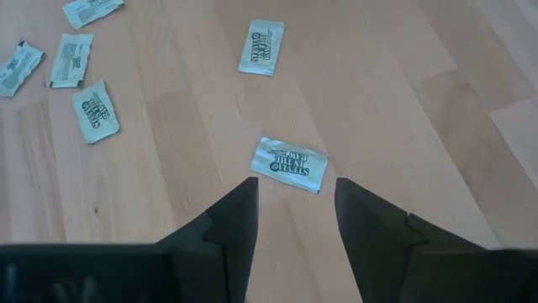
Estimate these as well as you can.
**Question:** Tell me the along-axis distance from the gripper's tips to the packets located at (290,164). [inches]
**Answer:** 4.7

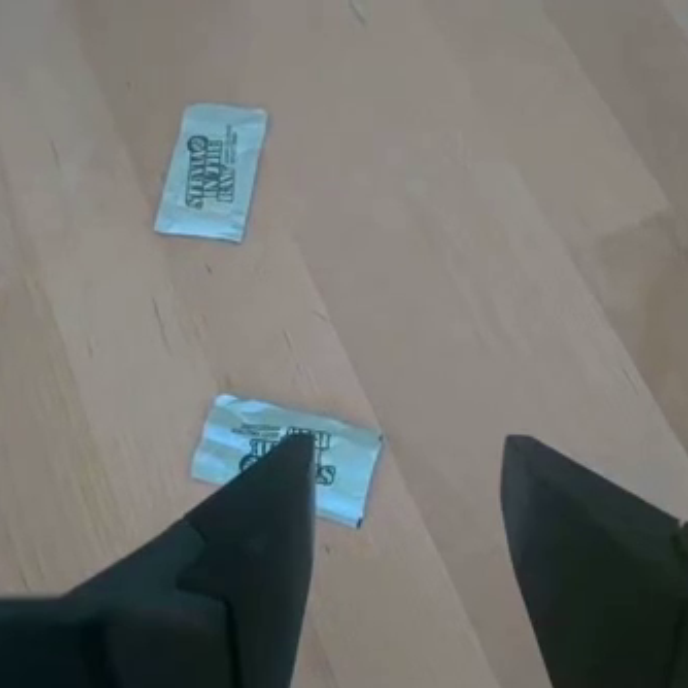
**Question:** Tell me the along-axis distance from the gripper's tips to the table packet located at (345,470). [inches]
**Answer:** 4.3

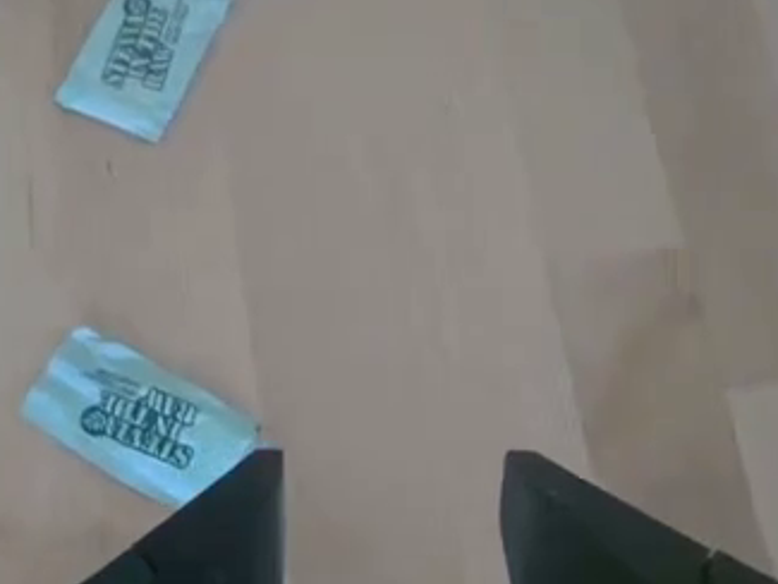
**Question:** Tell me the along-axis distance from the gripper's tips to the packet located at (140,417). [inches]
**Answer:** 4.2

